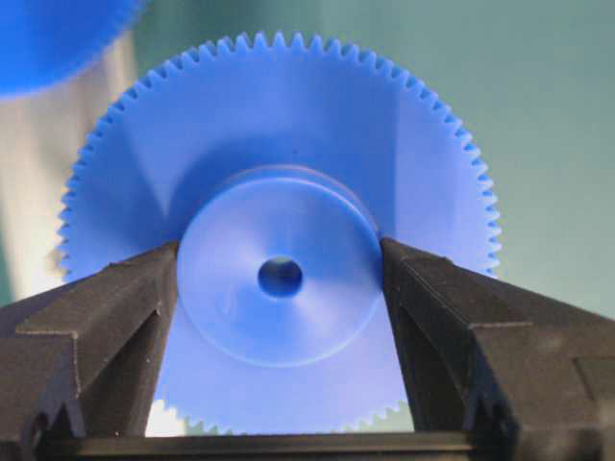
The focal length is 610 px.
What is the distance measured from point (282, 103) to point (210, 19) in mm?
135

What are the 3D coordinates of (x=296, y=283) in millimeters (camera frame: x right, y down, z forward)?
(0, 16, 166)

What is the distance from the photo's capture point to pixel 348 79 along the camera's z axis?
15.8 centimetres

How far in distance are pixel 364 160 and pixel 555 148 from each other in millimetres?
168

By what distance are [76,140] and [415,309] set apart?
203 millimetres

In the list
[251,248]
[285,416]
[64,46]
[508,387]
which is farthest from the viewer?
[64,46]

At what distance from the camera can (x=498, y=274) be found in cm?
31.0

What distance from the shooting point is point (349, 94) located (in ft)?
0.521

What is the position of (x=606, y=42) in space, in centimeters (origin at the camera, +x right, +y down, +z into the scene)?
(14.3, -8.4, 27.9)

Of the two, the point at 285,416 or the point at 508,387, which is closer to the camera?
the point at 508,387

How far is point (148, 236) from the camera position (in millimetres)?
170

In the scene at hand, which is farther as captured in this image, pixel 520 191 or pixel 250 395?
pixel 520 191

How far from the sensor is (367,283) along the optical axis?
162 millimetres

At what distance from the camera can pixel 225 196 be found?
155 millimetres

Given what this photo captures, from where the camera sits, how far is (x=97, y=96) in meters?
0.274

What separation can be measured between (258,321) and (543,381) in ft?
0.296

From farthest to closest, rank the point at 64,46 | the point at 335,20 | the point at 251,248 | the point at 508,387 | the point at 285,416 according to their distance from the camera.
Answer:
the point at 335,20 → the point at 64,46 → the point at 285,416 → the point at 251,248 → the point at 508,387

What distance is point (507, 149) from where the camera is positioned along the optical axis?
293 millimetres

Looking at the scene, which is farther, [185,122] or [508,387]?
[185,122]

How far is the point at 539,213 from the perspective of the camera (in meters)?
0.302

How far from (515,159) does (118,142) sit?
20.2 cm

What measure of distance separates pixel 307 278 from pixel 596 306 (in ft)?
0.716

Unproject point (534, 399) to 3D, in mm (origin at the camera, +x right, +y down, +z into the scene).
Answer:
(33, 24, 85)
